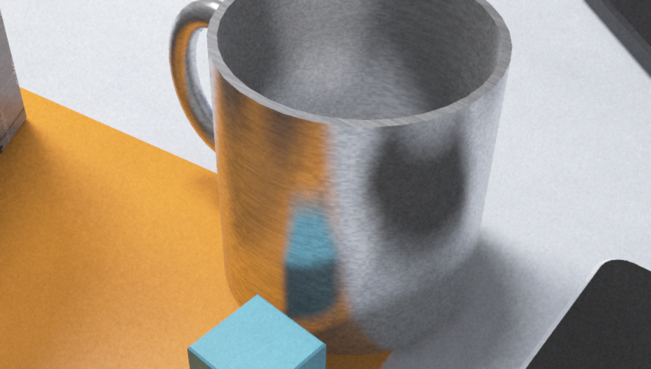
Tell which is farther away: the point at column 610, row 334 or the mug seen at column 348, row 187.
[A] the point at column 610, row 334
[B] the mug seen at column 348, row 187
A
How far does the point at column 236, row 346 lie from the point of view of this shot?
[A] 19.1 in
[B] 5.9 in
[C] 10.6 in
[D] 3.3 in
C
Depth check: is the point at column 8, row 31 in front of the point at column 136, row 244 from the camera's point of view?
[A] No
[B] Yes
A
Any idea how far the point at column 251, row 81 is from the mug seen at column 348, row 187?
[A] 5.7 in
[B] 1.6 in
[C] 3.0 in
C
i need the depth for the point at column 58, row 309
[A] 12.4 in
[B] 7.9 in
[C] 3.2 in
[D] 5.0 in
A
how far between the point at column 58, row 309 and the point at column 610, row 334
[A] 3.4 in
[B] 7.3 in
B
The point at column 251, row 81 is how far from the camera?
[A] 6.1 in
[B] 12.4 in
B
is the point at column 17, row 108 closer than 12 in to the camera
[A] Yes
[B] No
B
